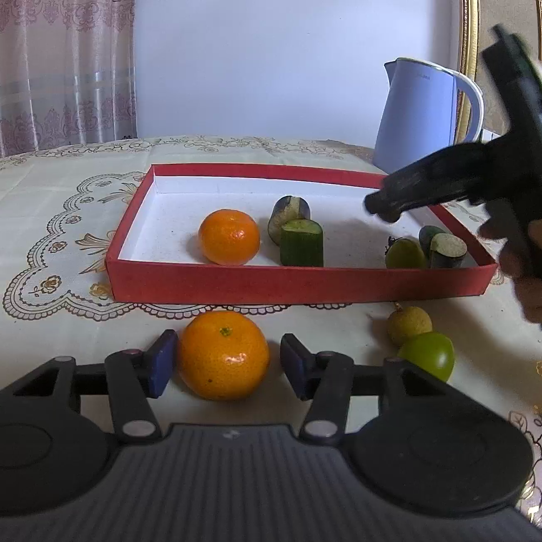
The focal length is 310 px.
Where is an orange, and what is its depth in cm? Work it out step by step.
Pixel: (224, 354)
Opposite edges: (178, 355), (269, 355)
Apparent size = 269 − 178 = 91 px
Physical size ≈ 4.1 cm
Distance = focal length × physical size / apparent size = 310 × 4.1 / 91 = 14.0 cm
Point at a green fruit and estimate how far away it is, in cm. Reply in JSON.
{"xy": [430, 350], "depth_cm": 13.3}
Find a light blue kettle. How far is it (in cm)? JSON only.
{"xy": [418, 119], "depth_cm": 43.2}
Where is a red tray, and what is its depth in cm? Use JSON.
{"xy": [180, 191], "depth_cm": 33.9}
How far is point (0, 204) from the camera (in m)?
0.322
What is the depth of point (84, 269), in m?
0.222
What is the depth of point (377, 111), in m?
0.950
